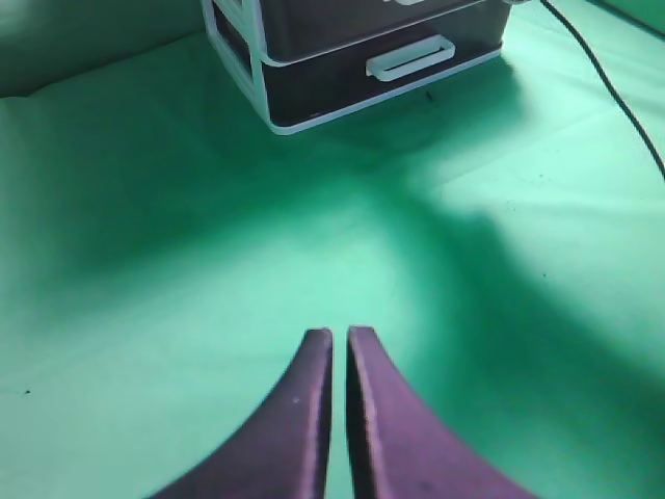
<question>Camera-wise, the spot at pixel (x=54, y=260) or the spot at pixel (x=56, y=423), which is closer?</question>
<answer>the spot at pixel (x=56, y=423)</answer>
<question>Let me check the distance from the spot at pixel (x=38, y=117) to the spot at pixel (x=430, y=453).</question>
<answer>I'd say 0.672 m.</answer>
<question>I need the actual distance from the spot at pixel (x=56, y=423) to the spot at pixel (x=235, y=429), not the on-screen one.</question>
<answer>That's roughly 0.140 m.</answer>
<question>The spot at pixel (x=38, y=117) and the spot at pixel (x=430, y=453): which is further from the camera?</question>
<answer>The spot at pixel (x=38, y=117) is more distant.</answer>
